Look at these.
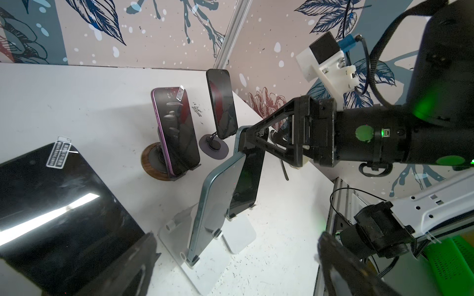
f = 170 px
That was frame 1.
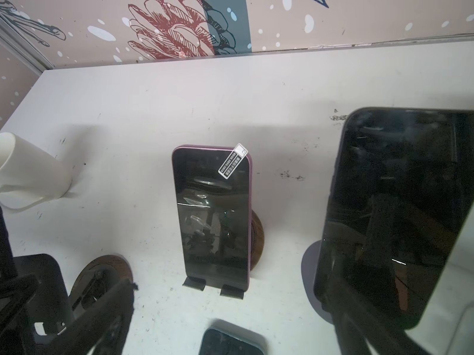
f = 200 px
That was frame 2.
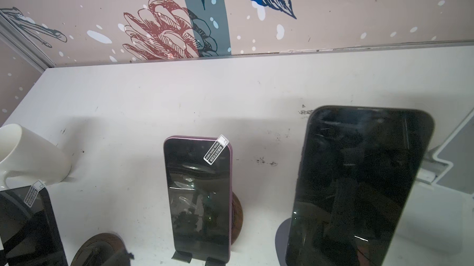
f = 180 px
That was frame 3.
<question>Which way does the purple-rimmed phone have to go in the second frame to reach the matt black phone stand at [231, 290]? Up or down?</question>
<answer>down</answer>
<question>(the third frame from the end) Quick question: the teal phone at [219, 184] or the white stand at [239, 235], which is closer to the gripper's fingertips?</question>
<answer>the teal phone</answer>
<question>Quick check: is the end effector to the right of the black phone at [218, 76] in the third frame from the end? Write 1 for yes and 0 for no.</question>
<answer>1</answer>
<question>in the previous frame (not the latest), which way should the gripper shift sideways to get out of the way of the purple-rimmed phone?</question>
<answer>right</answer>
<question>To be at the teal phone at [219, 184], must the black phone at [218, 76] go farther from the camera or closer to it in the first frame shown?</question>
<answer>closer</answer>
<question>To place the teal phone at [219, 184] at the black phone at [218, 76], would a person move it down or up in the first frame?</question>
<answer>up</answer>
